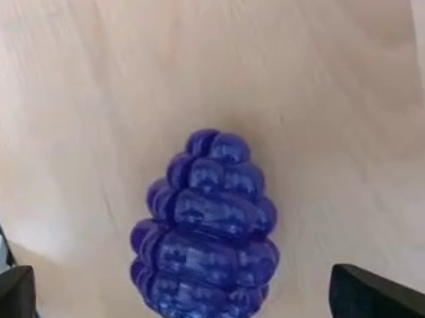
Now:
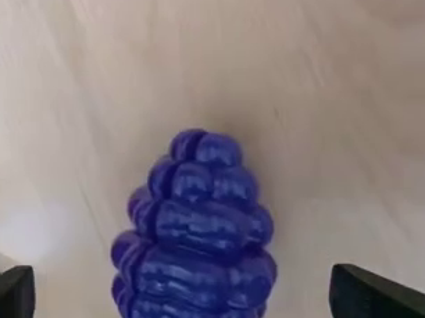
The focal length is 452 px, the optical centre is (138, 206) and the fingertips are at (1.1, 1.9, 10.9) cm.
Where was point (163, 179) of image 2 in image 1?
[180, 173]
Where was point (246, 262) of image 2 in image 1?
[253, 246]
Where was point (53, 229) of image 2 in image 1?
[70, 222]
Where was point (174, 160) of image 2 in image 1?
[190, 156]
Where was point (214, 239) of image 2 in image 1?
[226, 225]
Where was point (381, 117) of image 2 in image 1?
[372, 120]
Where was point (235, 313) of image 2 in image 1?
[242, 291]
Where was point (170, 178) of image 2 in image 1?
[186, 171]
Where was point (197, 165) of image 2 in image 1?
[211, 161]
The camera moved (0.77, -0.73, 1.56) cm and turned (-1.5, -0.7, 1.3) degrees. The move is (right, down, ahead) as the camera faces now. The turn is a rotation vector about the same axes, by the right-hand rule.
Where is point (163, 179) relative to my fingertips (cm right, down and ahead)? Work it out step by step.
In image 1: (180, 173)
Lens distortion: small
Without the rotation = (180, 173) rotated by (1.5, 0.7, -1.3) degrees = (185, 160)
Disparity in x = 185 − 163 = 22 px
Pixels from centre = 185 − 138 = 47 px
Depth = (focal length × move right − pixels from centre × move ahead) ÷ disparity = (452 × 0.77 − 47 × 1.56) ÷ 22 = (348.04 − 73.32) ÷ 22 = 274.72 ÷ 22 = 12.5 cm
Right of the camera = (x − centre x) × depth ÷ focal length = (163 − 138) × 12.5 ÷ 452 = 0.7 cm
Down from the camera = (y − centre y) × depth ÷ focal length = (179 − 206) × 12.5 ÷ 452 = -0.7 cm
From the fingertips = (right, down, depth) − fingertips = (0.7, -0.7, 12.5) − (1.1, 1.9, 10.9) = (-0.4, -2.6, 1.6) cm
Between the fingers? no
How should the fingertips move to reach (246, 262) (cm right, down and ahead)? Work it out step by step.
In image 1: (253, 246)
Lens distortion: small
Without the rotation = (253, 246) rotated by (1.5, 0.7, -1.3) degrees = (259, 232)
Disparity in y = 232 − 262 = -30 px
Pixels from centre = 232 − 206 = 26 px
Depth = (focal length × move down − pixels from centre × move ahead) ÷ disparity = (452 × (-0.73) − 26 × 1.56) ÷ (-30) = (-329.96 − 40.56) ÷ (-30) = -370.52 ÷ (-30) = 12.4 cm
Right of the camera = (x − centre x) × depth ÷ focal length = (246 − 138) × 12.4 ÷ 452 = 3.0 cm
Down from the camera = (y − centre y) × depth ÷ focal length = (262 − 206) × 12.4 ÷ 452 = 1.5 cm
From the fingertips = (right, down, depth) − fingertips = (3.0, 1.5, 12.4) − (1.1, 1.9, 10.9) = (1.9, -0.4, 1.5) cm
Between the fingers? no
